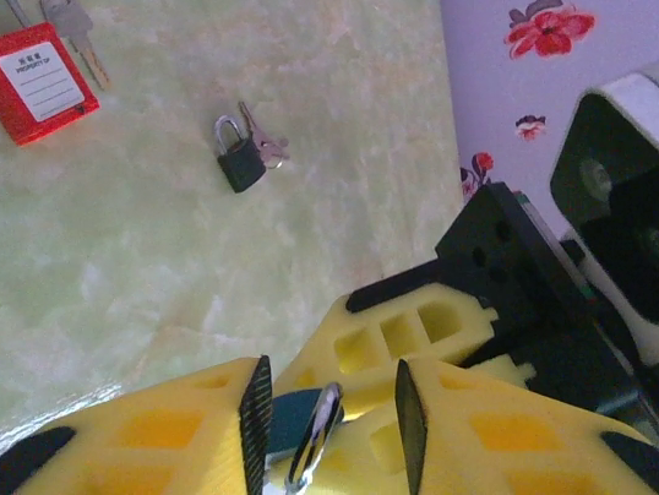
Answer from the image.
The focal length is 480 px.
**Question:** The lock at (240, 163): move left or right to align with the gripper?
**Answer:** right

**Question:** Hey, in this wrist-cam shot, is the lock down or up from the key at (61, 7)?
**Answer:** down

**Question:** which direction does the key need to go to line up with the gripper, right or left as seen in the picture?
**Answer:** right

